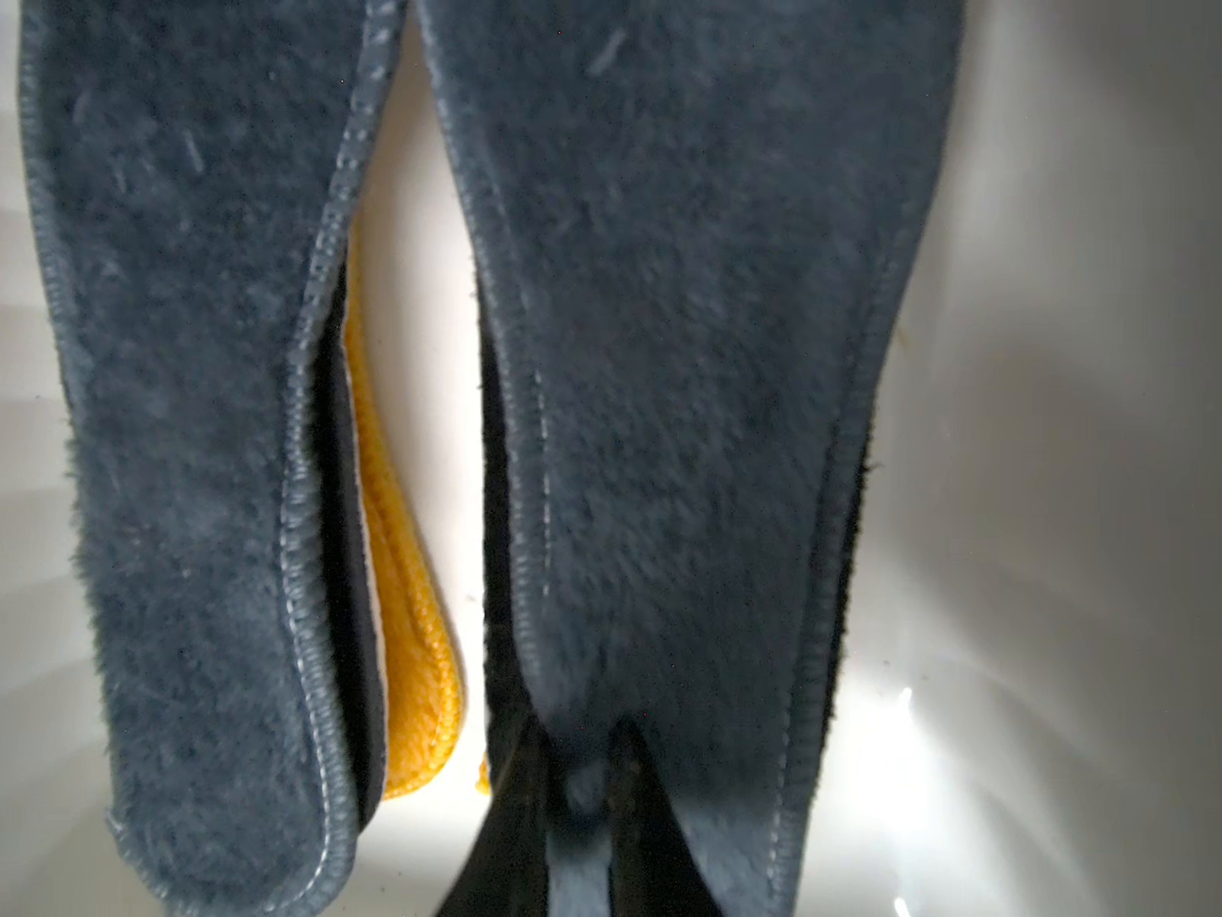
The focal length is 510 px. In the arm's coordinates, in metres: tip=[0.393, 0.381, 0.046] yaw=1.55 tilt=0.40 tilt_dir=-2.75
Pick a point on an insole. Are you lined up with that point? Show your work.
Insole: pixel (667, 398)
Spot straight below the gripper: (588, 743)
Error right in the image: about 0.014 m
Error up in the image: about 0.059 m
Image right, in the arm's axes = (cos(yaw), sin(yaw)) = (cos(1.55), sin(1.55)) = (0.021, 1.000)
Image up, in the arm's axes = (-sin(yaw), cos(yaw)) = (-1.000, 0.021)
Move = error right * image right + error up * image up = 0.014 * (0.021, 1.000) + 0.059 * (-1.000, 0.021) = (-0.059, 0.015) m
Target = tip + move = (0.393, 0.381) + (-0.059, 0.015) = (0.334, 0.396) m
Length of the move = sqrt((-0.059)^2 + 0.015^2) = 0.061 m
Lined up (within 0.02 m)? 0.061 >= 0.02, so no
